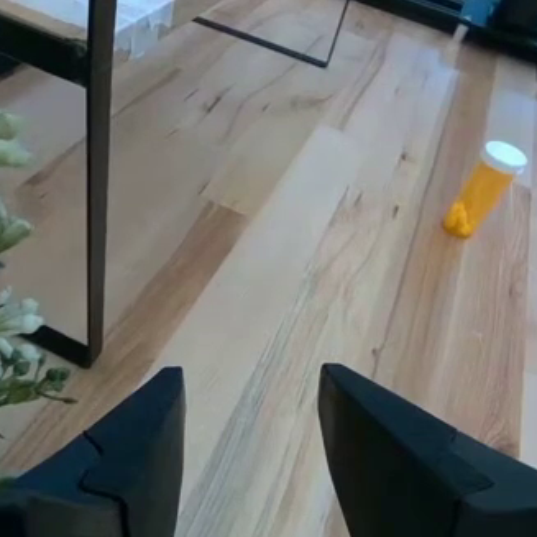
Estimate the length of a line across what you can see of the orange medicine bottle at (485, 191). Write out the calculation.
Real size ~ 6.4 cm
Edge pixels: (461, 235), (511, 145)
Apparent size = sqrt((511 - 461)**2 + (235 - 145)**2) = 103 px
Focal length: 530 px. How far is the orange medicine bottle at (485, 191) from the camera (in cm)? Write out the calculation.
Distance = focal length * real size / apparent size = 530 * 6.4 / 103 = 32.9 cm
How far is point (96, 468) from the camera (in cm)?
6.5
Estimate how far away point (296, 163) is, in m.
0.390
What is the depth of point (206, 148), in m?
0.383
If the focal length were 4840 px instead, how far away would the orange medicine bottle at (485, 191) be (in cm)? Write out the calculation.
Distance = focal length * real size / apparent size = 4840 * 6.4 / 103 = 300.7 cm
